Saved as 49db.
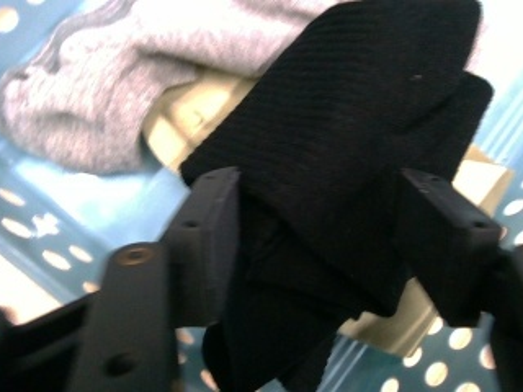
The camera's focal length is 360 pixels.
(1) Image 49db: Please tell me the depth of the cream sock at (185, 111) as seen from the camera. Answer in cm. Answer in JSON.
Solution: {"estimate_cm": 14.7}
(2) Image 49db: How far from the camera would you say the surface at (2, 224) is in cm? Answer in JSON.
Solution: {"estimate_cm": 11.1}
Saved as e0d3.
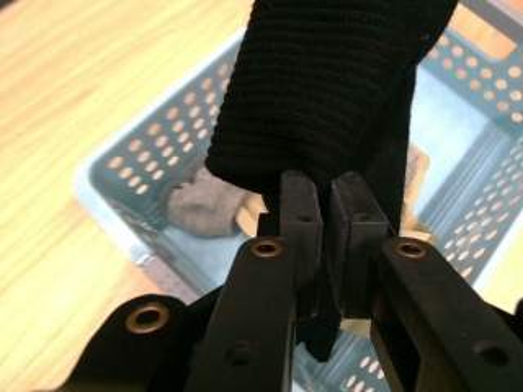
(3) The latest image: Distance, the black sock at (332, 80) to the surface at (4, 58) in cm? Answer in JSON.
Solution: {"estimate_cm": 33.4}
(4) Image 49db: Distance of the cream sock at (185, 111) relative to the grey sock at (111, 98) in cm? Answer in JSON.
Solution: {"estimate_cm": 2.8}
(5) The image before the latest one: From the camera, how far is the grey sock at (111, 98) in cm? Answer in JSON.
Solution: {"estimate_cm": 13.0}
